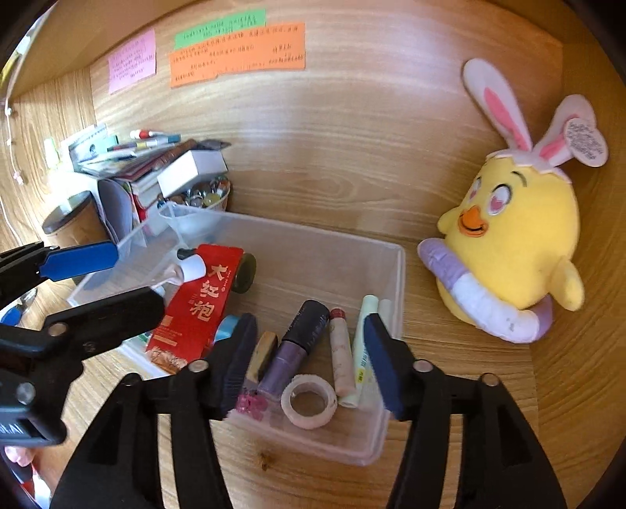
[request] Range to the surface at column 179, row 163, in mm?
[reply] That's 252 mm.
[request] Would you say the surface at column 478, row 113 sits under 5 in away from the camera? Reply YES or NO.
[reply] NO
